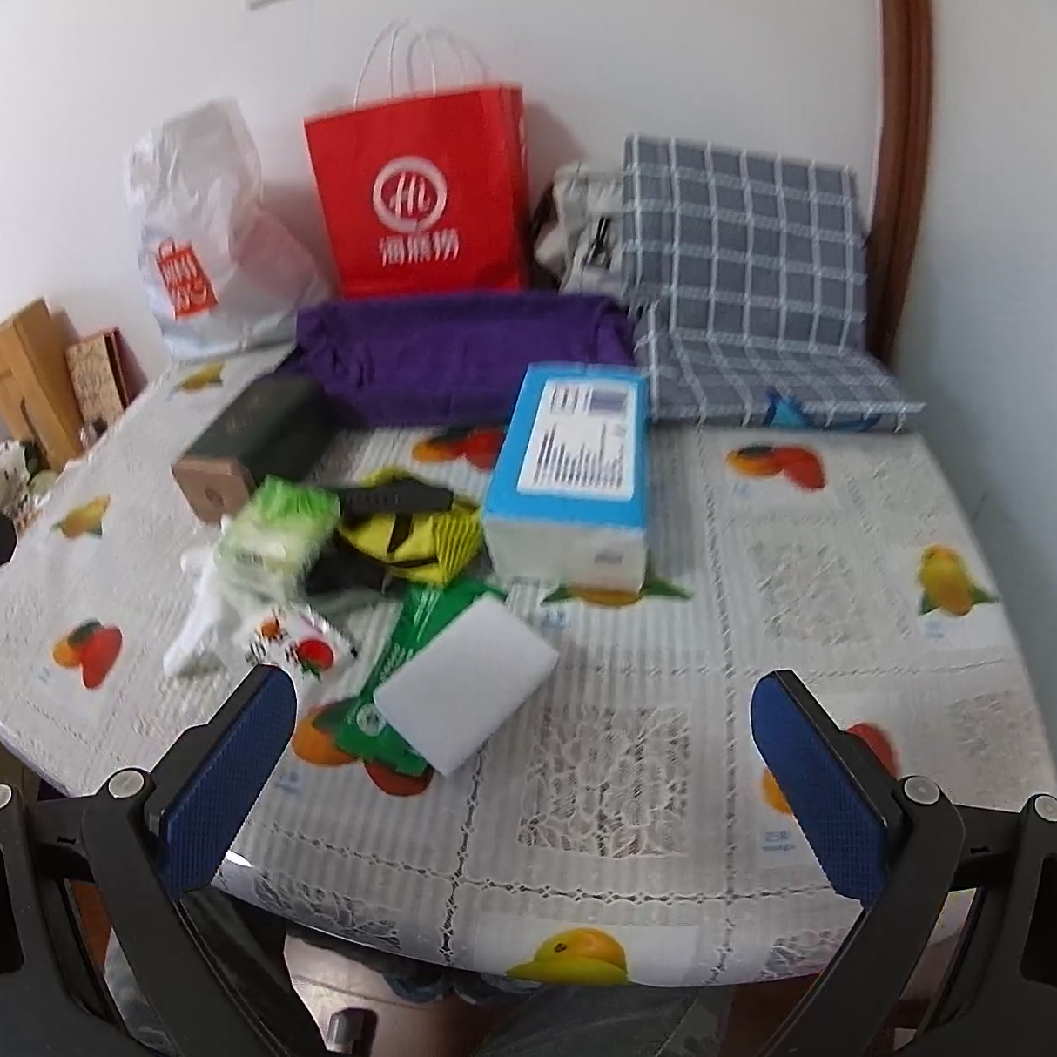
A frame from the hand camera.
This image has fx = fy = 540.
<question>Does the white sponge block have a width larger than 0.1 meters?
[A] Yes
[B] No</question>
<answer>B</answer>
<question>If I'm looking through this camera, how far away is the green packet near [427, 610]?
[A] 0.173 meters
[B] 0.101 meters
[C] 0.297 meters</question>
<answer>C</answer>
